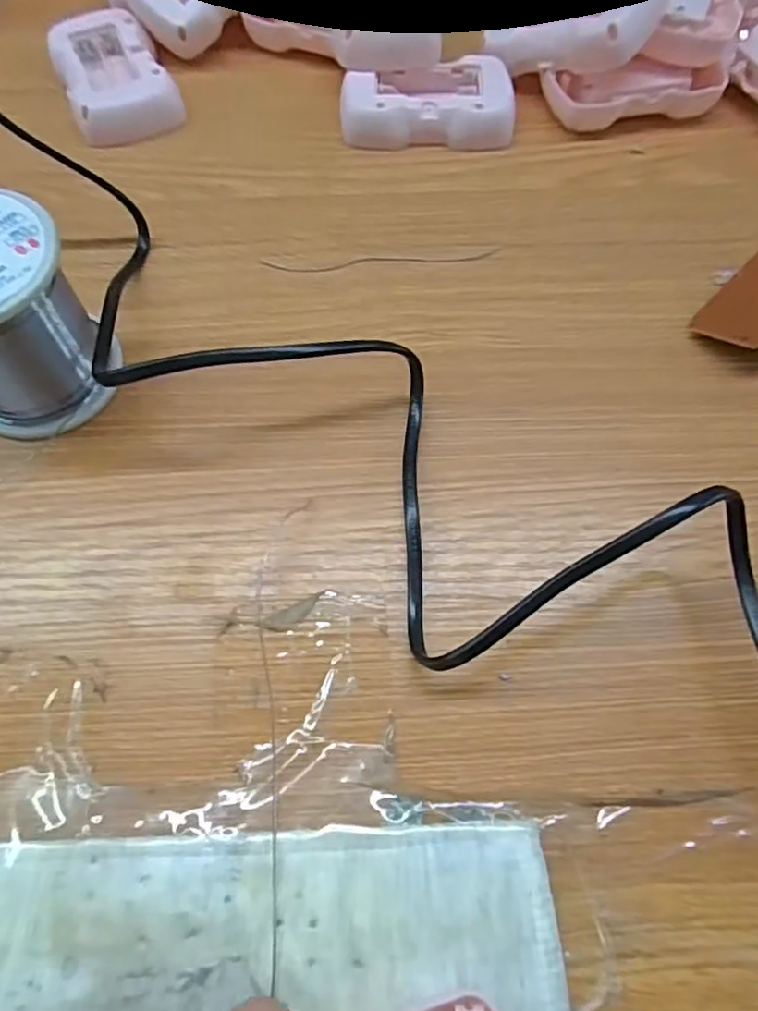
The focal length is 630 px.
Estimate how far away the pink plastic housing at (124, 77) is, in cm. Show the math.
Edge pixels: (88, 12), (140, 142)
Real size: about 7.3 cm
Apparent size = sqrt((140 - 88)^2 + (142 - 12)^2) = 140 px
Depth = focal length * real size / apparent size = 630 * 7.3 / 140 = 32.9 cm
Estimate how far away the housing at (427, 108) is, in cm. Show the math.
Edge pixels: (340, 103), (515, 103)
Real size: about 8.9 cm
Apparent size = 515 - 340 = 175 px
Depth = focal length * real size / apparent size = 630 * 8.9 / 175 = 32.0 cm
